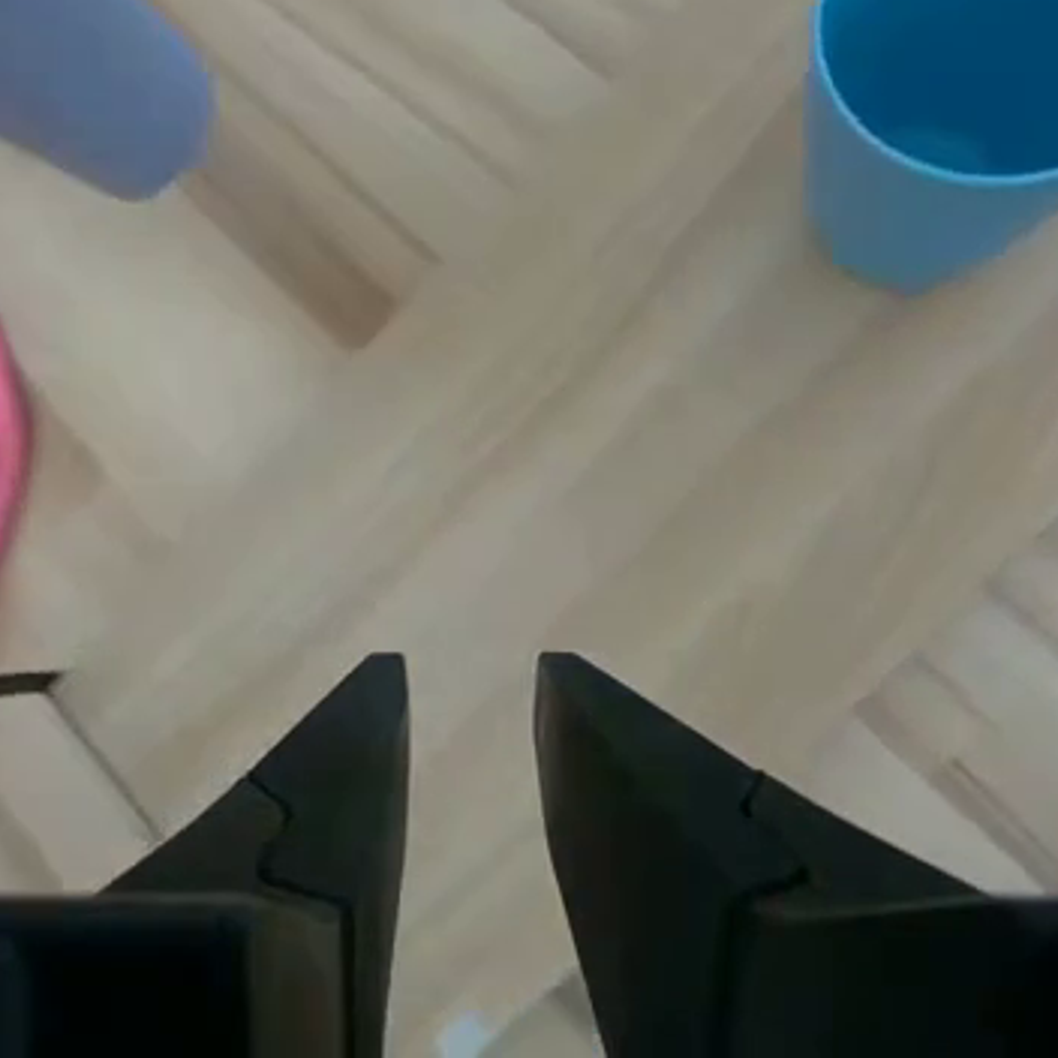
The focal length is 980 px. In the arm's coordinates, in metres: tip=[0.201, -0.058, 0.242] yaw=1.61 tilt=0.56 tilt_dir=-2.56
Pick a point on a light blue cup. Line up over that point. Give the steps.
Light blue cup: at (996, 82)
Spot straight below the gripper: (639, 656)
Offset right in the picture ≈ 0.105 m
Offset up in the picture ≈ 0.161 m
Picture right, in the arm's axes = (cos(yaw), sin(yaw)) = (cos(1.61), sin(1.61)) = (-0.039, 0.999)
Picture up, in the arm's axes = (-sin(yaw), cos(yaw)) = (-0.999, -0.039)
Move = offset right × picture right + offset up × picture up = 0.105 × (-0.039, 0.999) + 0.161 × (-0.999, -0.039) = (-0.165, 0.099) m
Target = tip + move = (0.201, -0.058) + (-0.165, 0.099) = (0.036, 0.041) m
Distance to move = √((-0.165)² + 0.099²) = 0.192 m
Lined up to begin with (within 0.02 m)? 0.192 ≥ 0.02, so no
